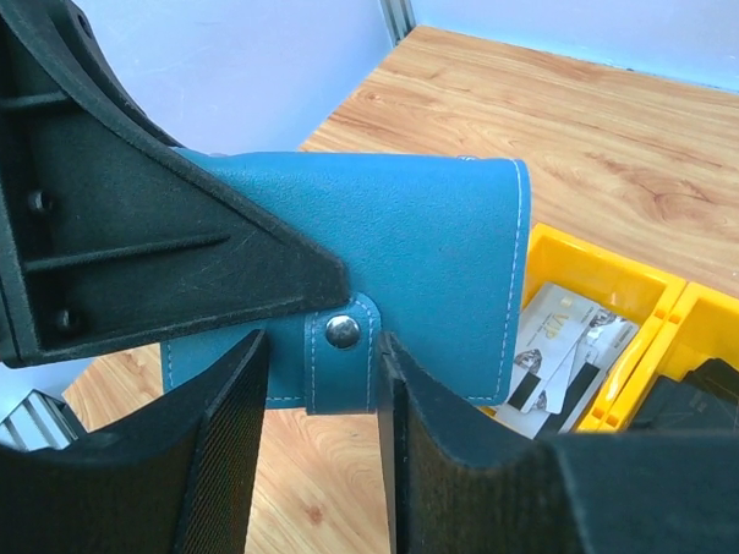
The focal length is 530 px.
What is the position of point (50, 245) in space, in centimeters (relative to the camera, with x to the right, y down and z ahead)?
(-7.9, -0.8, 12.6)

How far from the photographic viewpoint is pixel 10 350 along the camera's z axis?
0.116 meters

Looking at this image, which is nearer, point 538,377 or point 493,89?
point 538,377

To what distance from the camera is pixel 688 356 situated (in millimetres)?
433

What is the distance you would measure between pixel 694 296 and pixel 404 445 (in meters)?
0.368

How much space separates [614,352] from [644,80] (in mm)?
341

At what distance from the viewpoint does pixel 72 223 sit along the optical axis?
0.127 m

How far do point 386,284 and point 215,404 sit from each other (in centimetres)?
6.8

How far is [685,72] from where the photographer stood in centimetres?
59.0

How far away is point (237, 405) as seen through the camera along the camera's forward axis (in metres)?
0.105

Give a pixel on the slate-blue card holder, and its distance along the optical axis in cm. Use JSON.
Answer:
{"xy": [430, 250], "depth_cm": 14.8}

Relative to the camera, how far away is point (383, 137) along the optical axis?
677 mm

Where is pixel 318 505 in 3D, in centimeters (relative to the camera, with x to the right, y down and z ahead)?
(-4.5, 20.0, 45.6)

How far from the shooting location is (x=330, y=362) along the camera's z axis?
0.148 m

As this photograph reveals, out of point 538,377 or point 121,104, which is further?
point 538,377

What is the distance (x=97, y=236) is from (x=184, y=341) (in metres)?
0.036

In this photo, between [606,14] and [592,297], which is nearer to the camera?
[592,297]

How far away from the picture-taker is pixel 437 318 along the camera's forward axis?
5.96 inches
